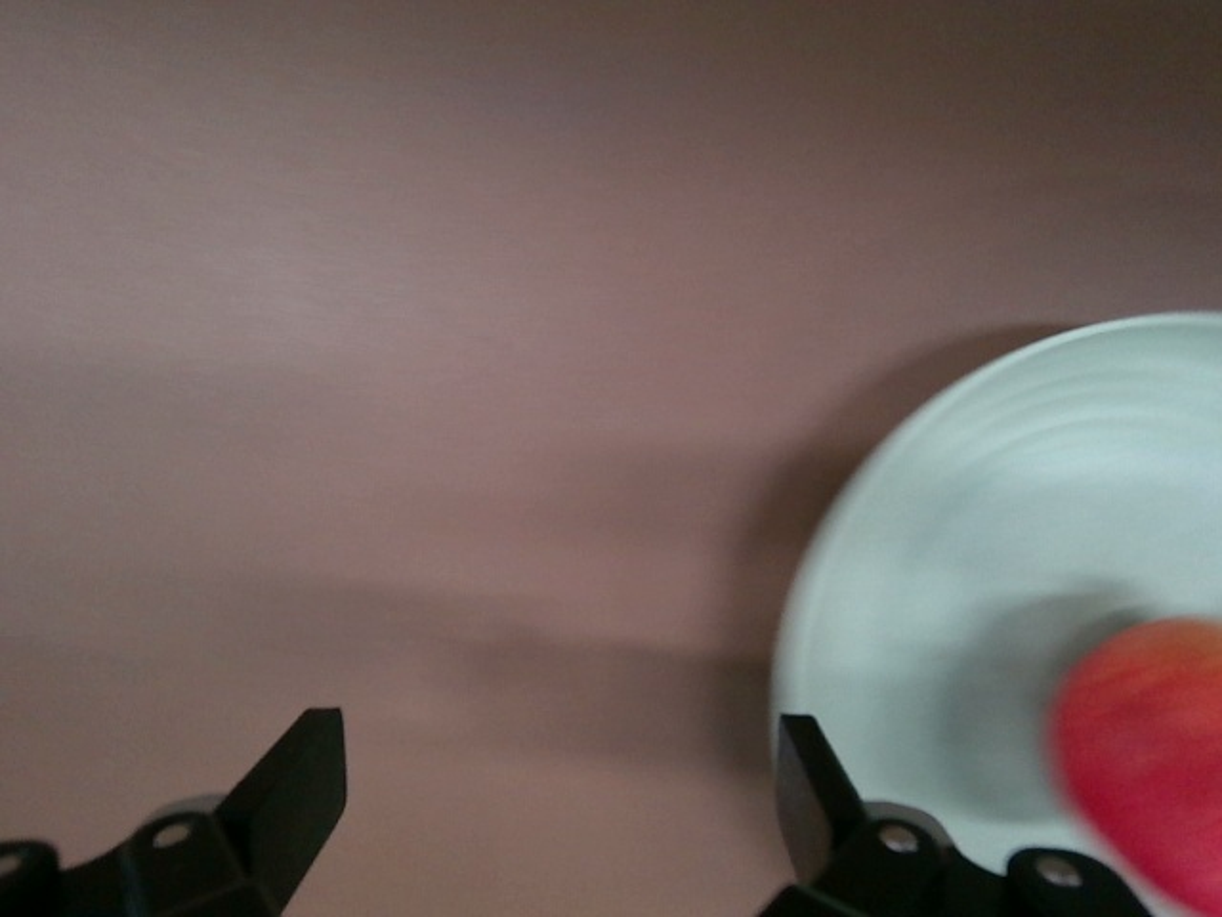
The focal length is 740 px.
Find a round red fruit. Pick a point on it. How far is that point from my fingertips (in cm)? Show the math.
Where the fingertips would meet: pixel (567, 730), depth ~ 16.4 cm
Round red fruit: pixel (1146, 746), depth ~ 20.1 cm
Forward = object depth - fingertip depth = 20.1 - 16.4 = 3.7 cm
Right of the fingertips ~ 15.7 cm
Down from the fingertips ~ 1.8 cm
Distance = sqrt(forward**2 + right**2 + down**2) = sqrt(3.7**2 + 15.7**2 + 1.8**2) = 16.2 cm
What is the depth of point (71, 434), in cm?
24.5
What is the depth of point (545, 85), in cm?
23.5
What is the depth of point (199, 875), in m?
0.098
